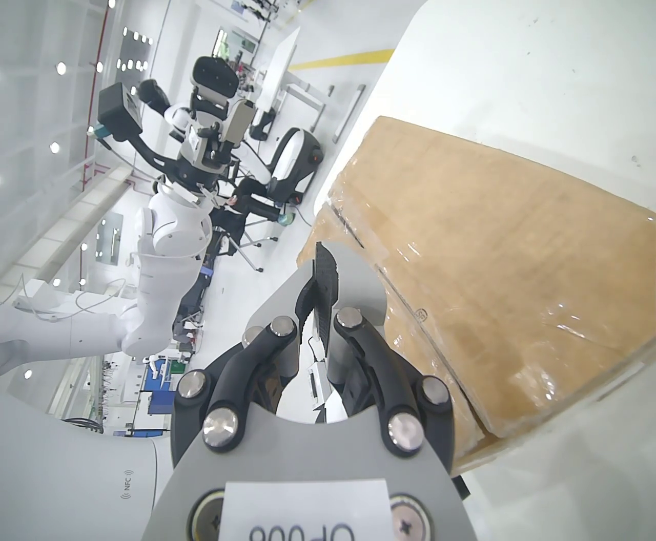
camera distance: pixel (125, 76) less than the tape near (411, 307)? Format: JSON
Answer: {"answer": false}
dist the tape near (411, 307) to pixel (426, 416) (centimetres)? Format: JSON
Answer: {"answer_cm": 11.8}
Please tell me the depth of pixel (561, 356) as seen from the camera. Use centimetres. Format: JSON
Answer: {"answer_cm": 10.1}
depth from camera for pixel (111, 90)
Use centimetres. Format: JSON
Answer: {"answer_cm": 24.9}
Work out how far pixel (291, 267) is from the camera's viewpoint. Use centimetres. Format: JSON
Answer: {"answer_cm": 219.9}
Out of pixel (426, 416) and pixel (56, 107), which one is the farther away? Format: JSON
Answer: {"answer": "pixel (56, 107)"}
